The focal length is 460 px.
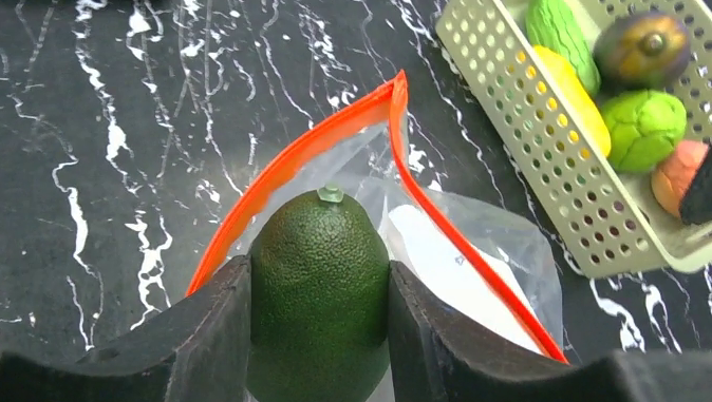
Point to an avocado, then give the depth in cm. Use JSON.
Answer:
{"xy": [318, 307], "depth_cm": 12.8}

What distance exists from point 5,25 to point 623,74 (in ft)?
1.606

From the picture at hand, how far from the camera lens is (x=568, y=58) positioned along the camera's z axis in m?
0.420

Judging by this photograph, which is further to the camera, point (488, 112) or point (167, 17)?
point (488, 112)

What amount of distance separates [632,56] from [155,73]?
372 mm

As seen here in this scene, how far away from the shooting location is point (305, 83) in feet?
1.274

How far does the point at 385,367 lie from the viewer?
0.483ft

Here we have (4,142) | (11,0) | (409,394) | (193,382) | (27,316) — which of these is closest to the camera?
(193,382)

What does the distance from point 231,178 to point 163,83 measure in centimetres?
9.7

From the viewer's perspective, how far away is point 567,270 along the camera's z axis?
0.386 m

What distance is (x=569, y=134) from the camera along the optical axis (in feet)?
1.141

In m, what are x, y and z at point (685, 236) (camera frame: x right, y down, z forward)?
(0.268, 0.030, 0.386)

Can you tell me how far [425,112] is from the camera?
1.345ft

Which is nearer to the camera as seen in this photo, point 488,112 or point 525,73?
point 525,73

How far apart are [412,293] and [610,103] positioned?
37.8 cm

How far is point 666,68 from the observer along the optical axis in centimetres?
36.7

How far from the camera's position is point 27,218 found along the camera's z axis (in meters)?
0.290

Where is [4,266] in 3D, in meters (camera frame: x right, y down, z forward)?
(-0.226, 0.042, 0.275)
